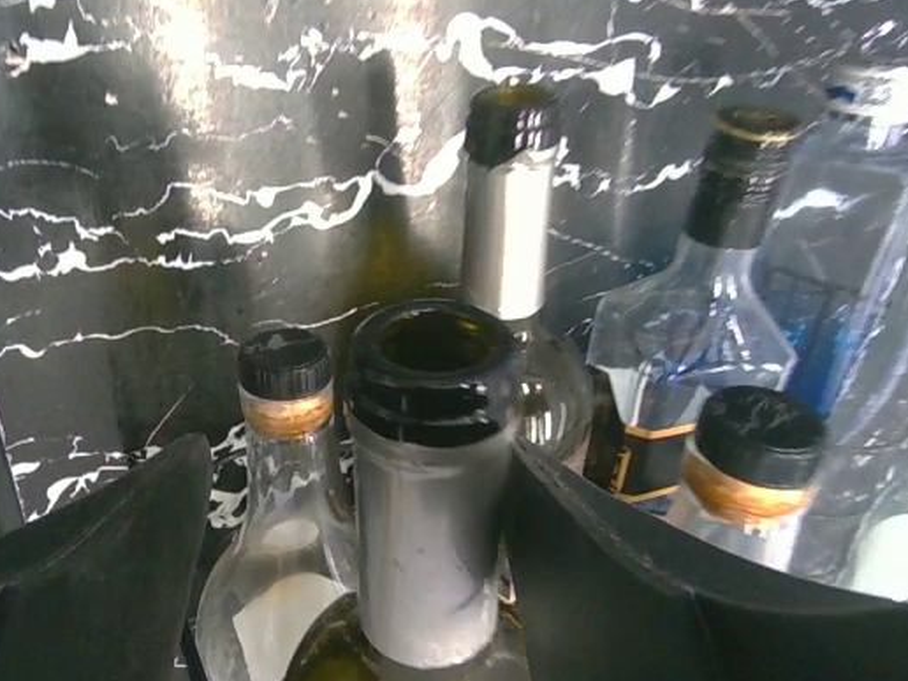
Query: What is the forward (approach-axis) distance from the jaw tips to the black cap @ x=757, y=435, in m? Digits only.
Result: 0.007
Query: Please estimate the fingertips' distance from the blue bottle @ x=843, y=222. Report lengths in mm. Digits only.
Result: 250
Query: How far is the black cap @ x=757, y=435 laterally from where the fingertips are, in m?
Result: right 0.094
